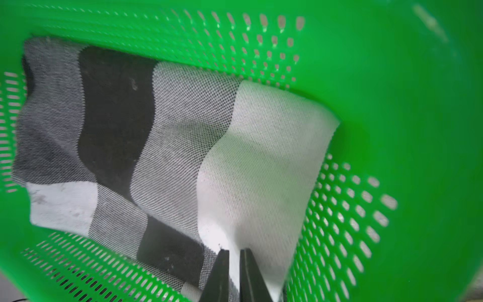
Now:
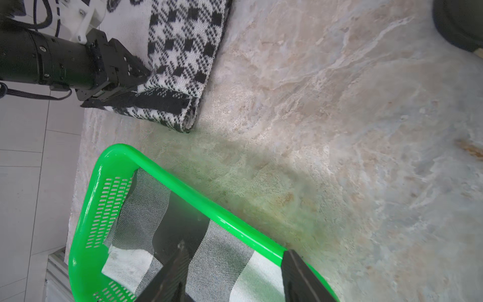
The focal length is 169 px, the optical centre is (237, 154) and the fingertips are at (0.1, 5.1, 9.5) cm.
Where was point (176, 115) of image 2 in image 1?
out of view
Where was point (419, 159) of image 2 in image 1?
out of view
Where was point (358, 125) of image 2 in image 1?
out of view
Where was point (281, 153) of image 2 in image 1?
out of view
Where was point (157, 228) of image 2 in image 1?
[80, 134]
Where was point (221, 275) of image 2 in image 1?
[184, 163]
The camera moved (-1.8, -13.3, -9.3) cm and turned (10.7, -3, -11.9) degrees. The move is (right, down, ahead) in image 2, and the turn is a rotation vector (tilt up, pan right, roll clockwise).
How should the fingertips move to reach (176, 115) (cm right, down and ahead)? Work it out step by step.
Same point in image 1: out of view, so can't triangulate
Depth ≈ 30.2 cm
Right of the camera ≈ -10.7 cm
Down from the camera ≈ -6.5 cm
From the fingertips = (right, down, depth) - fingertips = (-10.7, -6.5, 30.2) - (0.1, 5.1, 9.5) = (-10.8, -11.6, 20.7) cm
Between the fingers? no
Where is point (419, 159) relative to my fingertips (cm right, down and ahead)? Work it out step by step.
Same point in image 1: out of view, so can't triangulate
Depth ≈ 19.3 cm
Right of the camera = (x - centre x) × depth / focal length = (419 - 237) × 19.3 / 169 = 20.8 cm
Down from the camera = (y - centre y) × depth / focal length = (159 - 154) × 19.3 / 169 = 0.6 cm
From the fingertips = (right, down, depth) - fingertips = (20.8, 0.6, 19.3) - (0.1, 5.1, 9.5) = (20.7, -4.5, 9.8) cm
Between the fingers? no
